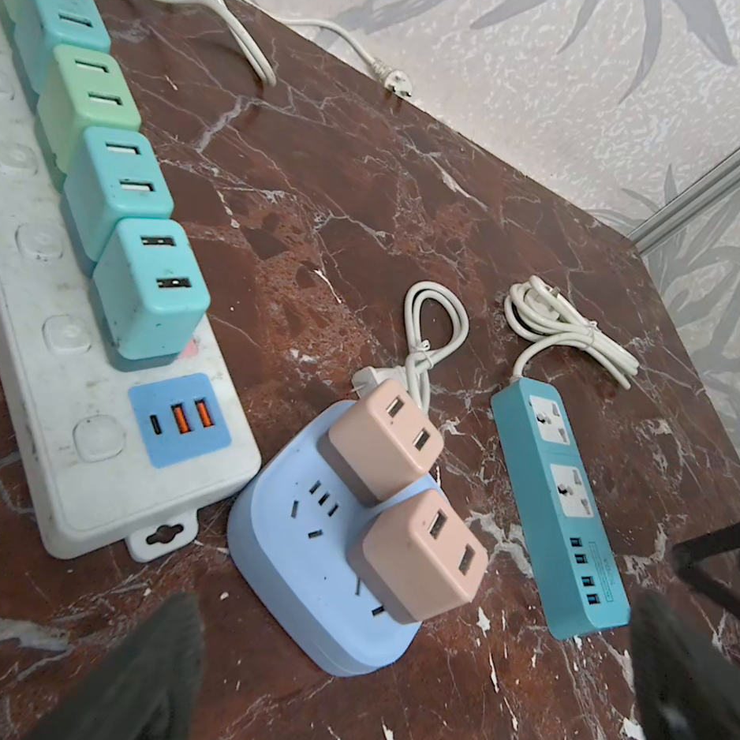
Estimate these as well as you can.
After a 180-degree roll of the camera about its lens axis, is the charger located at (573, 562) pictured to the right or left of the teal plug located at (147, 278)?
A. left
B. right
A
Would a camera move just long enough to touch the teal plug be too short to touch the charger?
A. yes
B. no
A
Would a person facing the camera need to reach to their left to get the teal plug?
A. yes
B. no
B
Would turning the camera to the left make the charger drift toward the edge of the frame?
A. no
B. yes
B
